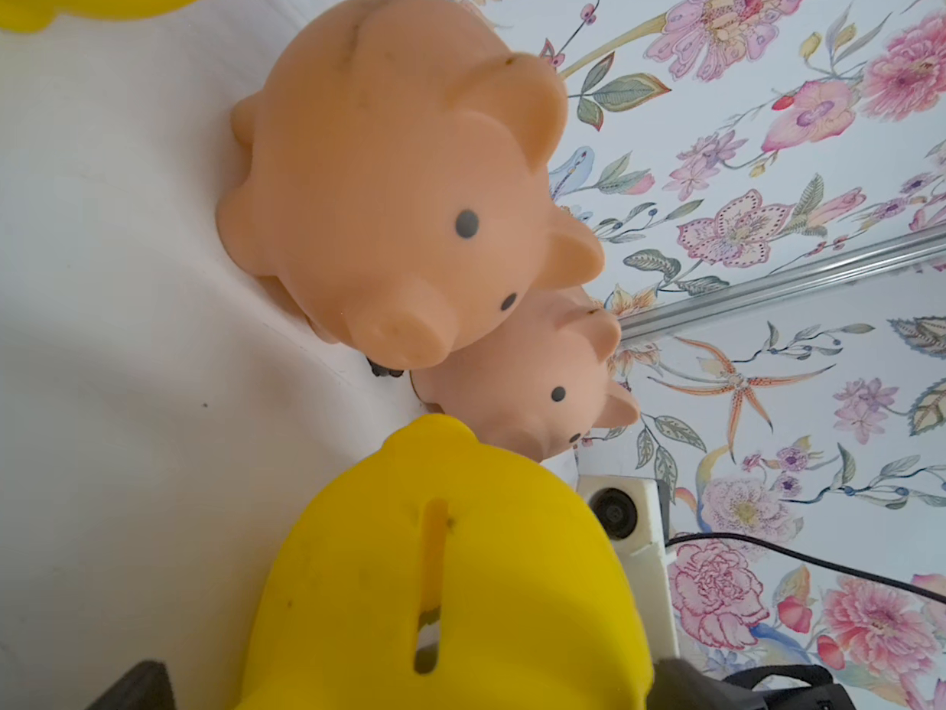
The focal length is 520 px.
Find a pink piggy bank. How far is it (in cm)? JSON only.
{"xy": [392, 210], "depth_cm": 13.5}
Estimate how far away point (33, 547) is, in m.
0.099
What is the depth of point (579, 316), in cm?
25.1
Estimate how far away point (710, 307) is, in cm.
87.2
